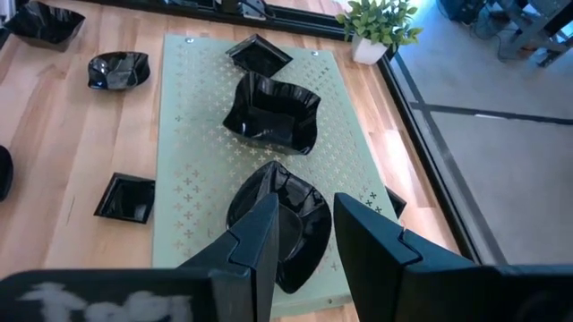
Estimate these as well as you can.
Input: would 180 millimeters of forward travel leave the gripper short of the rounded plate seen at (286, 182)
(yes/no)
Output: No.
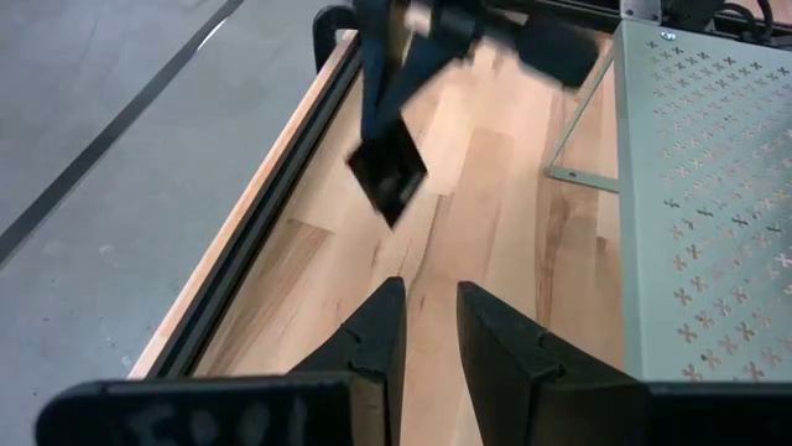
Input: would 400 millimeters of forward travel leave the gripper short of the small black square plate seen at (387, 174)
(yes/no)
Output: No.
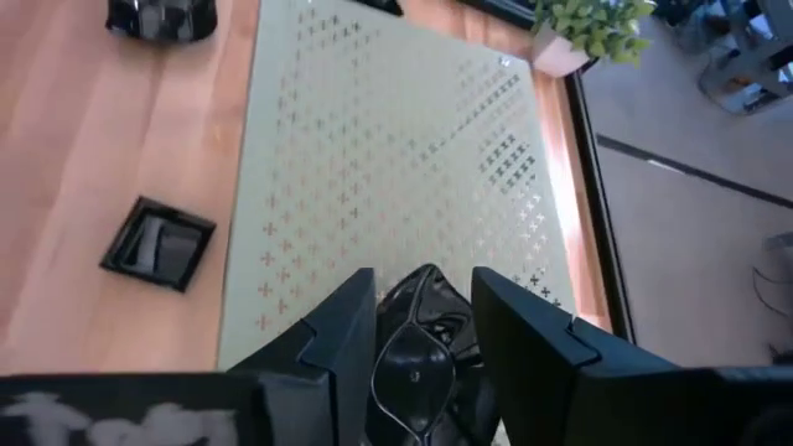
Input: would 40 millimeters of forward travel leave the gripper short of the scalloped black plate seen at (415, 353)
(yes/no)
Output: Yes.
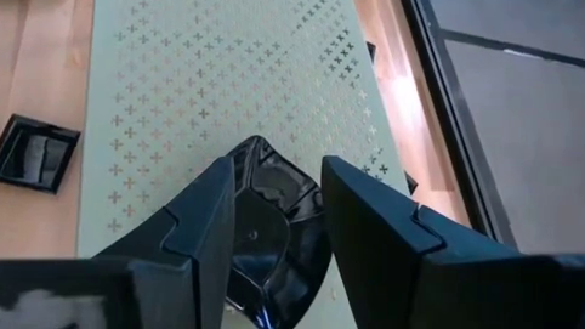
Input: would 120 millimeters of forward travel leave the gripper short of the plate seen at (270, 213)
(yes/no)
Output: No.
